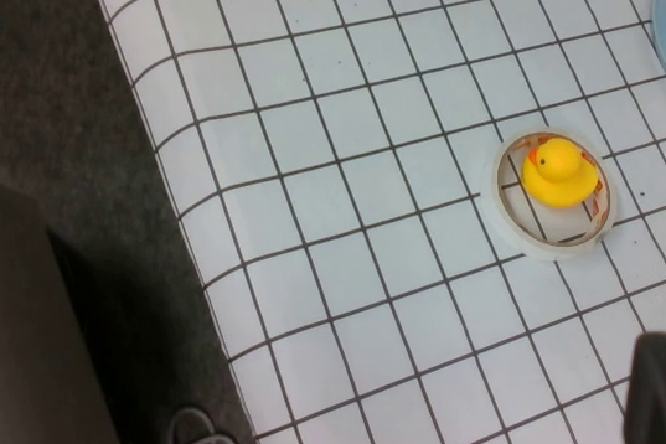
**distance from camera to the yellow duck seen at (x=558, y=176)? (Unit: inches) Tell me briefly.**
19 inches.

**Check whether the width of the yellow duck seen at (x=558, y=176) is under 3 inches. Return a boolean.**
true

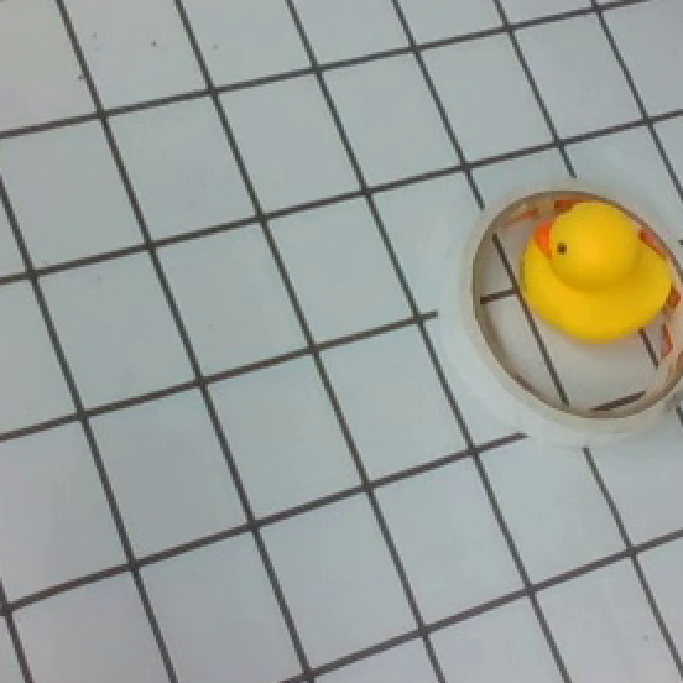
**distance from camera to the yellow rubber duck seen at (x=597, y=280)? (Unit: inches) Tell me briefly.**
19 inches.

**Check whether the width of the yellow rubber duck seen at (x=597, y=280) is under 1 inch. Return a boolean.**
false

